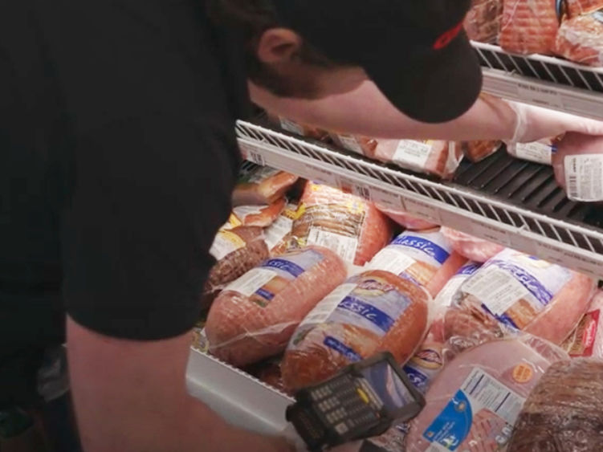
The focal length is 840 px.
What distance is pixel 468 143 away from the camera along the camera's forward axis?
1.57m

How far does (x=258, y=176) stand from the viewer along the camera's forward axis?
2.22m

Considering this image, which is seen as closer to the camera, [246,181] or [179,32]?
[179,32]

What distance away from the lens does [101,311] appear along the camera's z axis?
90 centimetres

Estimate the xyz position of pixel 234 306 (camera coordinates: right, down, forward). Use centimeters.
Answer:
(-13, 16, 169)

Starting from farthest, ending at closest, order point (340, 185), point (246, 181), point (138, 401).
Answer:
1. point (246, 181)
2. point (340, 185)
3. point (138, 401)

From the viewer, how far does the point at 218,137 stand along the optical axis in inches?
35.3

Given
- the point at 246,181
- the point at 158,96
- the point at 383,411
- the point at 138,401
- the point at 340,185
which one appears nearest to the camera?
the point at 158,96

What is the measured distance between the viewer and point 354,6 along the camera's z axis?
2.71 feet

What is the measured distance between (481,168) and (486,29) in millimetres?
308

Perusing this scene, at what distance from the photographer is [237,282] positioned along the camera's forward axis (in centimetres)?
176

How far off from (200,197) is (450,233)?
1.09 meters

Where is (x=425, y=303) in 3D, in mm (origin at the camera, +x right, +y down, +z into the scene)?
(245, 153, 1654)

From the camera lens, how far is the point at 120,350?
3.05 feet

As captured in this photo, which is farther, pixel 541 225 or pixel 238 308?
pixel 238 308

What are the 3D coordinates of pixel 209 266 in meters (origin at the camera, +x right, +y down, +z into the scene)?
(-0.10, 0.04, 0.94)

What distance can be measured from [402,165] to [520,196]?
23 centimetres

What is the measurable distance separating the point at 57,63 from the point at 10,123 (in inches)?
3.3

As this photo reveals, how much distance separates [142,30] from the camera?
2.77 ft

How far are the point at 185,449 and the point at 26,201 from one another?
377mm

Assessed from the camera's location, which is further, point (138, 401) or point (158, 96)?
point (138, 401)

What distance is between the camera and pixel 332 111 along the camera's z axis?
1415mm
